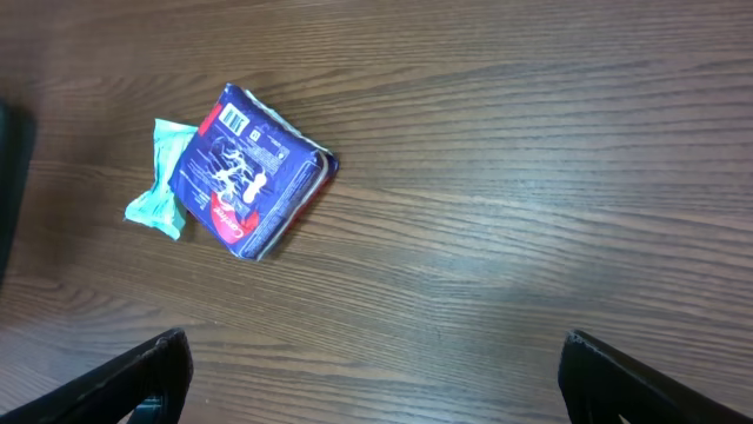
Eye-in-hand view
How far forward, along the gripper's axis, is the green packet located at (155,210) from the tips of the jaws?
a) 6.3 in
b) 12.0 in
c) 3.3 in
b
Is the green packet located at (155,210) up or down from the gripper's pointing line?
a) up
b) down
b
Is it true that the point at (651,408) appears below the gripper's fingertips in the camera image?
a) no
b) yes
b
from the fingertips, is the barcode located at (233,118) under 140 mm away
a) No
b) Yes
a
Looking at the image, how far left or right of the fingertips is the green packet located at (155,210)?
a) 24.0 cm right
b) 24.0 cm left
b
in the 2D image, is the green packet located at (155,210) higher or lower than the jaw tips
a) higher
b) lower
a
